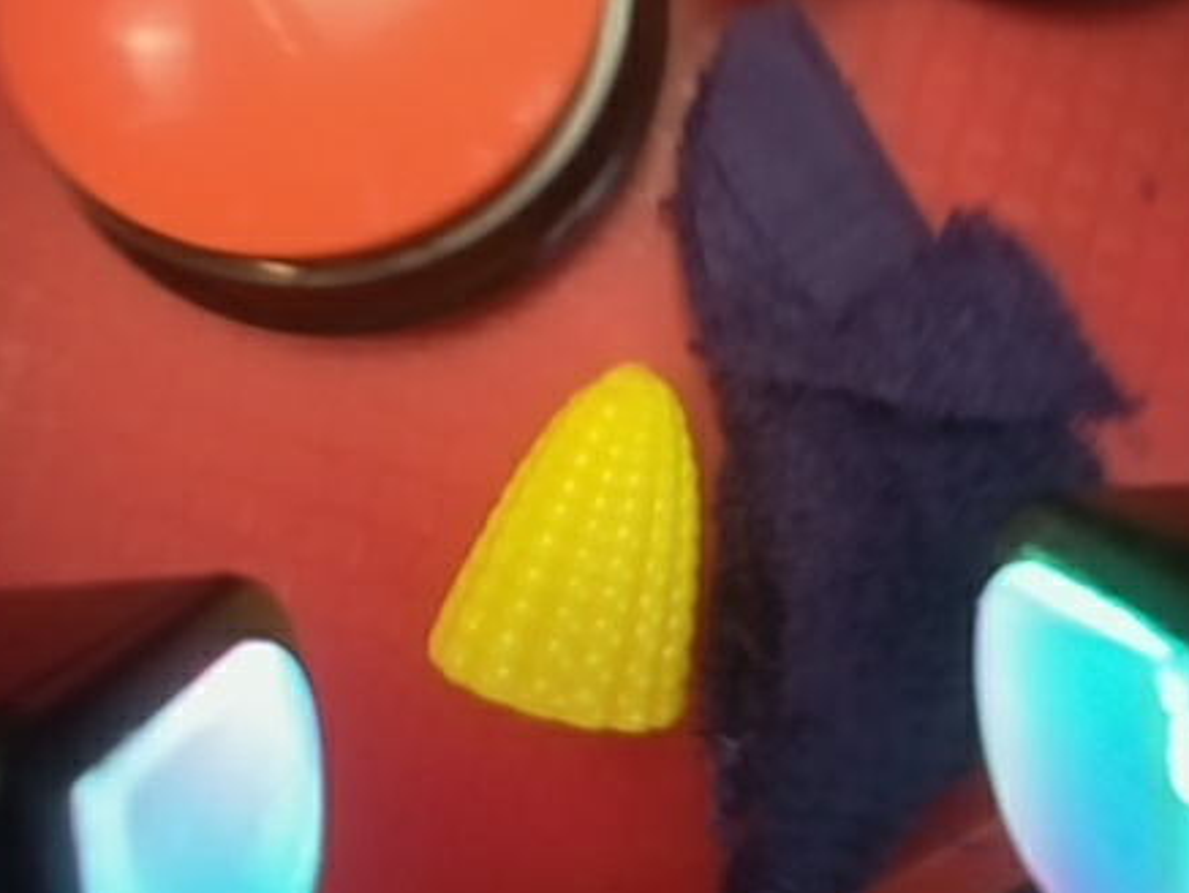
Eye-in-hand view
Q: Is the corn cob more than 2.6 inches wide? True or false?
A: False
Q: Locate the corn cob first; is the cloth seen at (882, 439) on its left or right side in the image?
A: right
